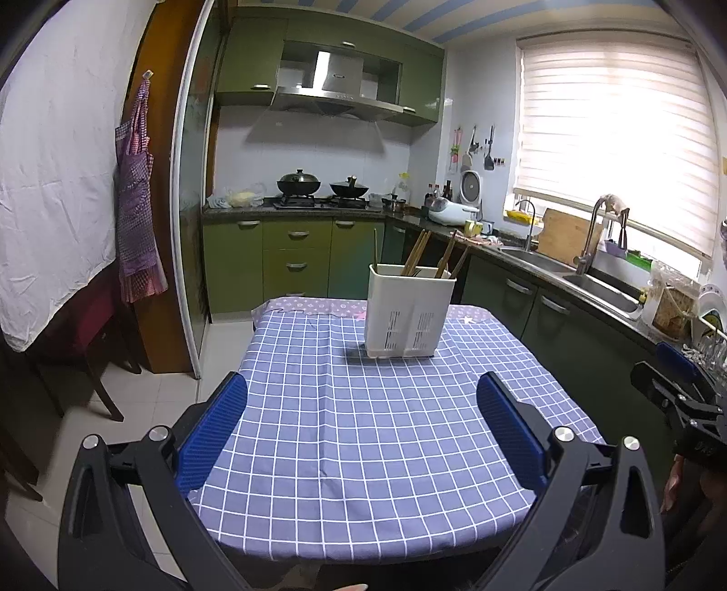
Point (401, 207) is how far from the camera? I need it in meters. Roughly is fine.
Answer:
roughly 2.18 meters
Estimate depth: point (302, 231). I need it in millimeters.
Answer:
roughly 1800 millimeters
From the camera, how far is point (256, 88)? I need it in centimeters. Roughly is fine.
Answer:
roughly 139 centimeters
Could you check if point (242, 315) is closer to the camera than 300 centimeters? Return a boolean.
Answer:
true
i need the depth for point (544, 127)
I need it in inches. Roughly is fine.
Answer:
roughly 49 inches
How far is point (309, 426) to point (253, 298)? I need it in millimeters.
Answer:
roughly 1697 millimeters
